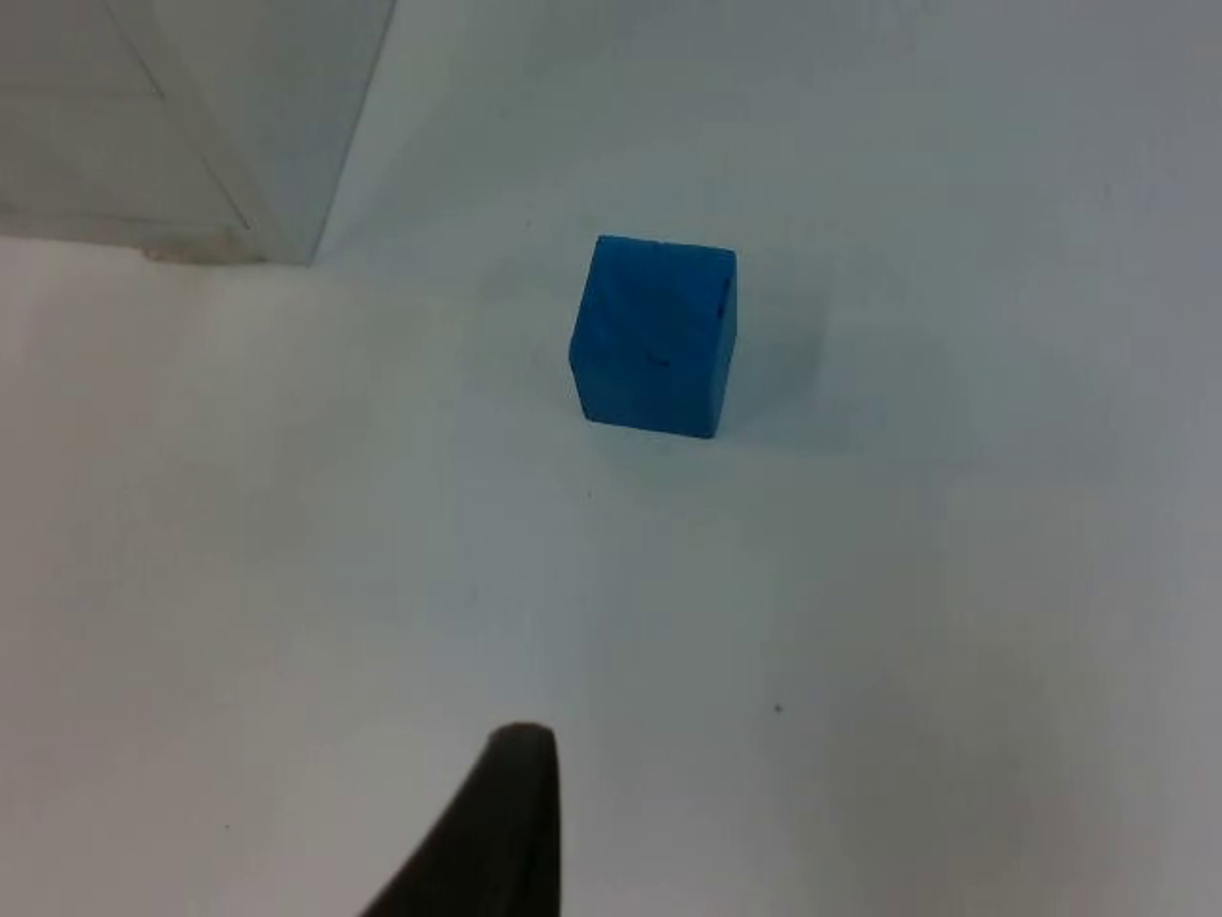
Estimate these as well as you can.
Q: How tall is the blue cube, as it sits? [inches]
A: about 2.2 inches
